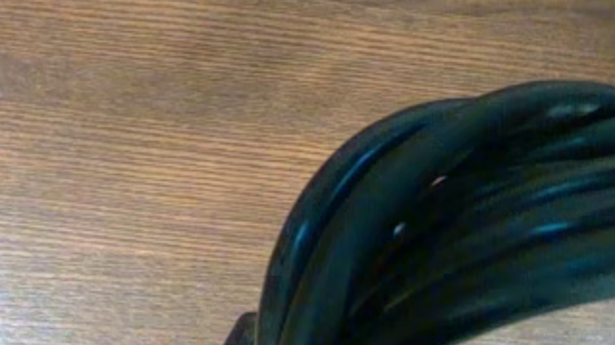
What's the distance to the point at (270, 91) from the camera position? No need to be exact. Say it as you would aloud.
Twenty-three centimetres
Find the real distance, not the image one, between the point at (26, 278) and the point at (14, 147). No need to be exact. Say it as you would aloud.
Five centimetres
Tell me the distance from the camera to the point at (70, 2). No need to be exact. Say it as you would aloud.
Twenty-three centimetres
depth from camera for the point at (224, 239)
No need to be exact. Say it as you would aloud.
Twenty-four centimetres
